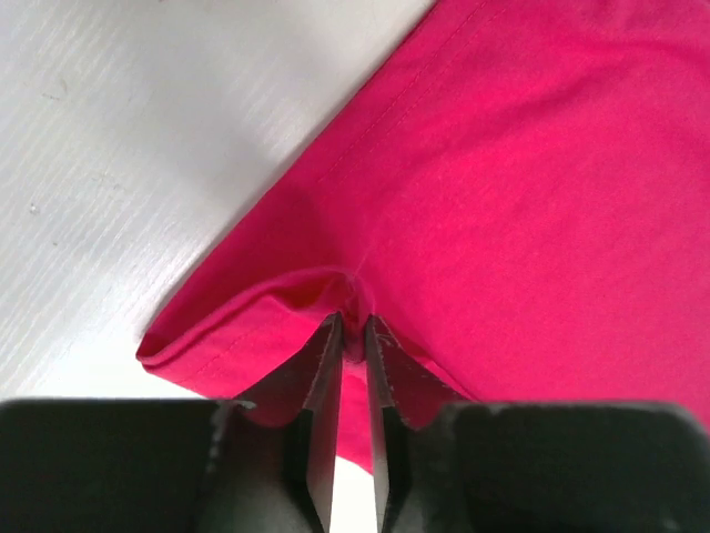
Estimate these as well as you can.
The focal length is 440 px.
Query: Please compute the straight-line distance between the spot at pixel x=606, y=502 and the spot at pixel x=101, y=284. Report lengths in cm. No need to be exact.
Result: 19
Query: Which is the closer of the two, the spot at pixel x=234, y=160 or the spot at pixel x=211, y=466?
Result: spot at pixel x=211, y=466
Query: Say which is nearer to the lens: the spot at pixel x=606, y=502 or the spot at pixel x=298, y=391.
Result: spot at pixel x=606, y=502
Query: Estimate the camera's range to the spot at pixel x=635, y=425. Report lengths in cm. No need to be exact.
Result: 4
Query: How far is the spot at pixel x=435, y=62 from me, looking through this camera? Report lengths in cm. No need to be exact.
Result: 18
Query: What is the distance between the camera and the spot at pixel x=101, y=284? Report lengths in cm. No need to be exact.
Result: 18
